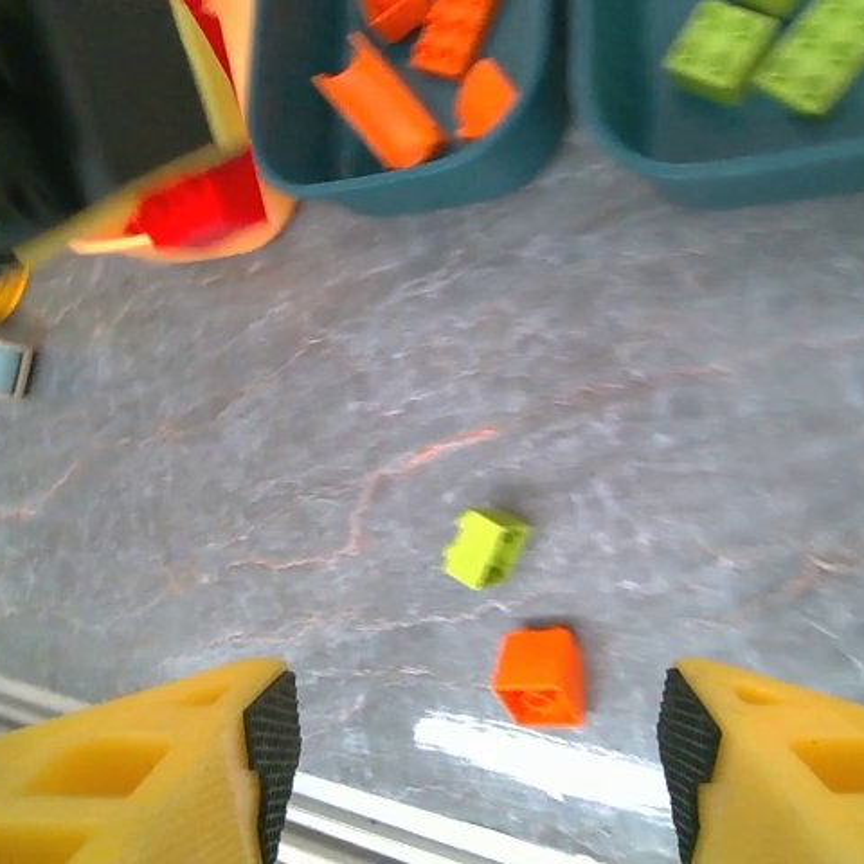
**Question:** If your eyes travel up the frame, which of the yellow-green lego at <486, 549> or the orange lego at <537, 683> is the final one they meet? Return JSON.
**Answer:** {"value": "the yellow-green lego"}

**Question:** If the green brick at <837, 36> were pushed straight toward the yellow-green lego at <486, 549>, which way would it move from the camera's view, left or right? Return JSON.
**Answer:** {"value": "left"}

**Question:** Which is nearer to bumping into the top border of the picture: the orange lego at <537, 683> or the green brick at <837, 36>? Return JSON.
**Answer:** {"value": "the green brick"}

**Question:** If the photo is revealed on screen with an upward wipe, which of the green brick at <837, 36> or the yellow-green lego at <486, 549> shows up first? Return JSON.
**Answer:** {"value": "the yellow-green lego"}

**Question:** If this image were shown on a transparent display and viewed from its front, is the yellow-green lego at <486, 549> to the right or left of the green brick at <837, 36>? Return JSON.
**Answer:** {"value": "left"}

